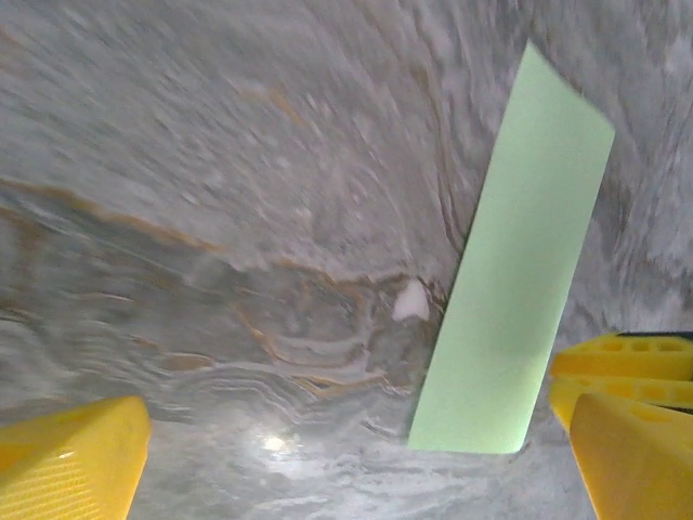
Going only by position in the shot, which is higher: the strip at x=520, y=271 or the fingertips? the strip at x=520, y=271
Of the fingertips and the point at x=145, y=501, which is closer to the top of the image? the fingertips
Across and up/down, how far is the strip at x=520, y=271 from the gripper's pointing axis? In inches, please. 3.4 to the right / 1.2 down
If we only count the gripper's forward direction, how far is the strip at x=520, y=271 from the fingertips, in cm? 13.4
